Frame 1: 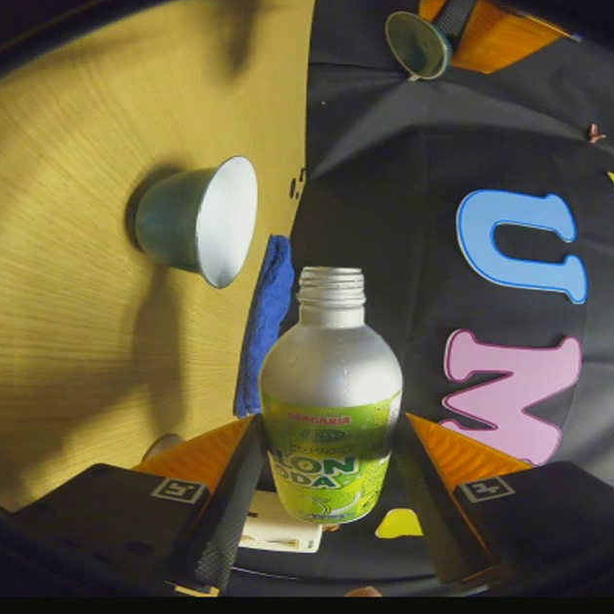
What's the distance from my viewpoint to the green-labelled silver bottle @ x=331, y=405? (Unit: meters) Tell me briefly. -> 0.11 metres or so.
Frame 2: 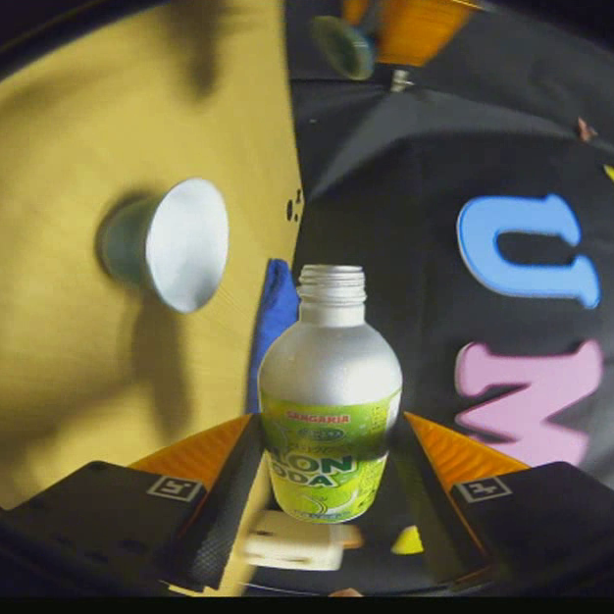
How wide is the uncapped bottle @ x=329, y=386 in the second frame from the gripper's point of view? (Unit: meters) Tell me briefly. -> Maybe 0.06 metres.
